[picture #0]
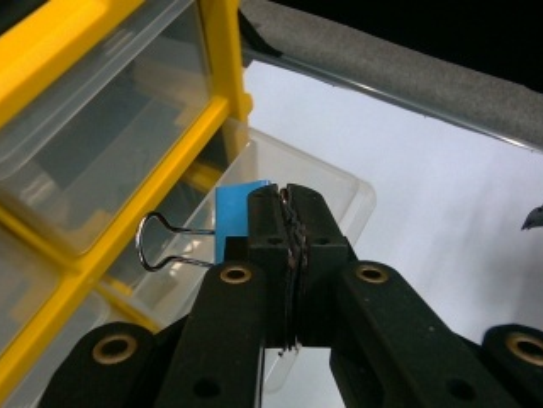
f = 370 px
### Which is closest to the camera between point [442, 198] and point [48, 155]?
point [48, 155]

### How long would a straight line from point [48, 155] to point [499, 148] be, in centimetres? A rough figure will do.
49 cm

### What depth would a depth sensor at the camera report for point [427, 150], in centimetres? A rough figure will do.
46 cm

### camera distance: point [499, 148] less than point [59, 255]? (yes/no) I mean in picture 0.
no

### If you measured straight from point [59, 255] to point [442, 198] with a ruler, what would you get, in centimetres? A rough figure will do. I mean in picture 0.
39 cm

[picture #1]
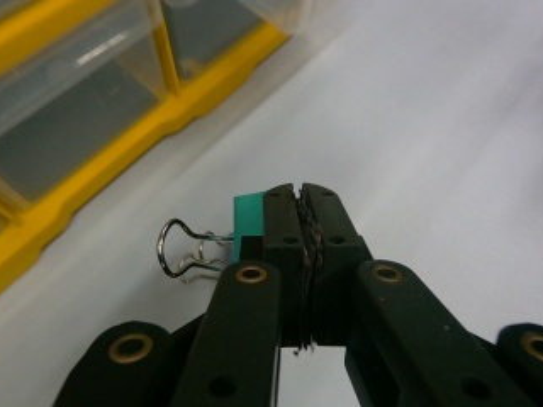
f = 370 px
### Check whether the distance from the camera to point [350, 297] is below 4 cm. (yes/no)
no

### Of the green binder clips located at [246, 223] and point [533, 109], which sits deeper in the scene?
point [533, 109]

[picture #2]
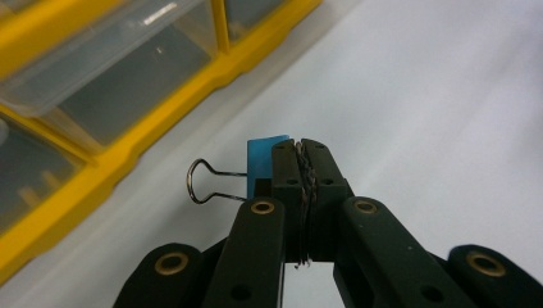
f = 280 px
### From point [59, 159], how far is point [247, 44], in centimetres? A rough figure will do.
15 cm

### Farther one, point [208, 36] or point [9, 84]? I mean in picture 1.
point [208, 36]

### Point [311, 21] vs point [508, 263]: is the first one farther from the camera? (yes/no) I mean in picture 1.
yes

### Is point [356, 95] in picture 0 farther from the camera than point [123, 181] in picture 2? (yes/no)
yes

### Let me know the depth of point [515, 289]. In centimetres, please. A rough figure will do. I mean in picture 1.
23 cm

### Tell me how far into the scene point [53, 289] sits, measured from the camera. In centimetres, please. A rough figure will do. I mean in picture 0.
15 cm

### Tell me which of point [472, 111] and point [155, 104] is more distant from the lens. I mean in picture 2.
point [472, 111]

